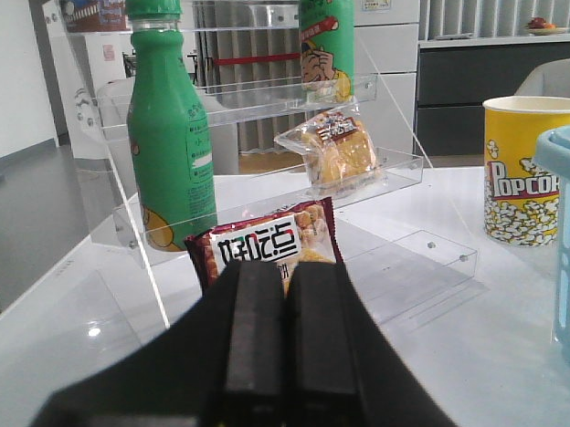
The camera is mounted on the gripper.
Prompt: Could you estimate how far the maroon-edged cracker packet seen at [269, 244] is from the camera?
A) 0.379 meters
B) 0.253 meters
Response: A) 0.379 meters

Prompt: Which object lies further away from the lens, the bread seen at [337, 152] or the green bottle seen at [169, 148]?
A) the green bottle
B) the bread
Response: B) the bread

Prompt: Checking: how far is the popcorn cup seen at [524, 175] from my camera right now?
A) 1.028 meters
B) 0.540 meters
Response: B) 0.540 meters

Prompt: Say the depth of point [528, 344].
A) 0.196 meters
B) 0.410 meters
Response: B) 0.410 meters

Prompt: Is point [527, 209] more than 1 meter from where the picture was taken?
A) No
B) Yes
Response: A) No

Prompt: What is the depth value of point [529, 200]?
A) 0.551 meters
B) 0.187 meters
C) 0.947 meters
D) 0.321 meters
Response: A) 0.551 meters

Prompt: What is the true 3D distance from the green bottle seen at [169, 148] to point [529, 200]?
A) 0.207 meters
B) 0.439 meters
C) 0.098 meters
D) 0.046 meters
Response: B) 0.439 meters

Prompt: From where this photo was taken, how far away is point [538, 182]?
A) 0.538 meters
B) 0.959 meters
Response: A) 0.538 meters

